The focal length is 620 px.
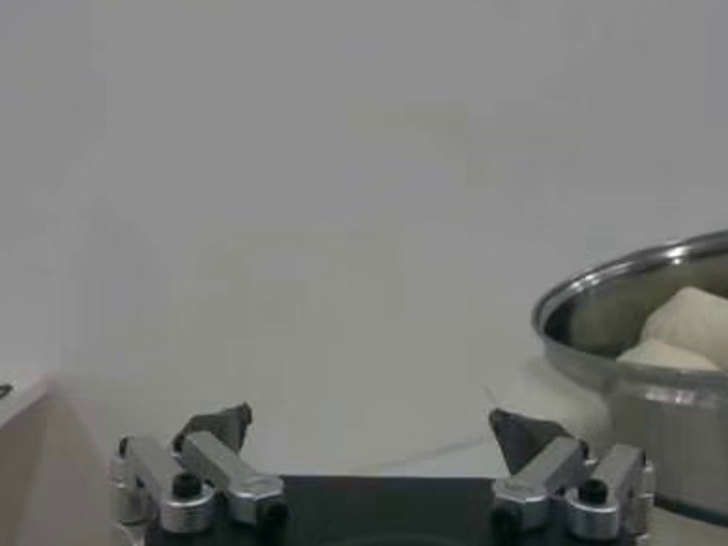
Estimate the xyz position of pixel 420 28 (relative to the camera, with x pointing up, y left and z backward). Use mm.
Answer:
(254, -58, -639)

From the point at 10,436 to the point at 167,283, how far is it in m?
0.259

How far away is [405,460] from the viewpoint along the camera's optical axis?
71.4cm

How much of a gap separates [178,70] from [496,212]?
14.66 inches

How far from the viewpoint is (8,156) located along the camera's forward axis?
649 mm

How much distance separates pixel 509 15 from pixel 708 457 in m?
0.504

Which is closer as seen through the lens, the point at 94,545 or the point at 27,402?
the point at 27,402

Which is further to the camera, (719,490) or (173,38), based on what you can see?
(173,38)

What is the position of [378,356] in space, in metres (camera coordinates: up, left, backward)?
(-0.094, -0.017, -0.699)

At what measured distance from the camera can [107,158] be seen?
65.3 centimetres

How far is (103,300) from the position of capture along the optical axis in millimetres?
677

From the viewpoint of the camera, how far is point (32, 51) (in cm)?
63.2

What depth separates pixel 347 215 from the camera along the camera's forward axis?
0.673 meters

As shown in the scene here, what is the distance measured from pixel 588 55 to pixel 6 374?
0.728 m

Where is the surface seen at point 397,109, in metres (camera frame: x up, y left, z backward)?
(0.174, -0.036, -0.654)

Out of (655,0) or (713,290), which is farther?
(655,0)

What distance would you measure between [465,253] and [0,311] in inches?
20.52

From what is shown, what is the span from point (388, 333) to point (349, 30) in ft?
1.077

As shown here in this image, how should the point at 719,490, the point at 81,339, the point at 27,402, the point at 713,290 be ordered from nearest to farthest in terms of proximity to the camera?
the point at 719,490 < the point at 713,290 < the point at 27,402 < the point at 81,339

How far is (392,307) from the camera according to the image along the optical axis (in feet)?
2.268

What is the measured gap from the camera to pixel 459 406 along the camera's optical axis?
71.2 cm

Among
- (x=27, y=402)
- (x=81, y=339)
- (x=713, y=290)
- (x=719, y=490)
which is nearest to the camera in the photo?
(x=719, y=490)

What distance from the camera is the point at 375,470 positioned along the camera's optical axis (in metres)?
0.710
